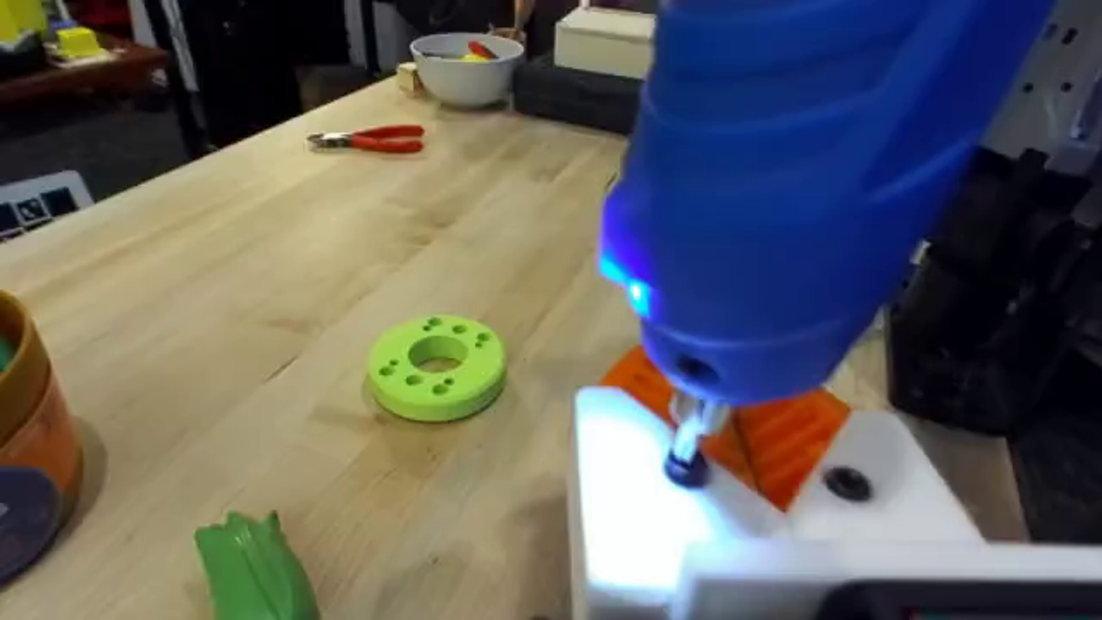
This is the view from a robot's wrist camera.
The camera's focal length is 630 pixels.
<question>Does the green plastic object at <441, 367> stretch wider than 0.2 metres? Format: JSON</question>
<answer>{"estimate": false}</answer>
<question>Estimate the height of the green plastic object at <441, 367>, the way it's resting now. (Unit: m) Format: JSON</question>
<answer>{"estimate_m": 0.022}</answer>
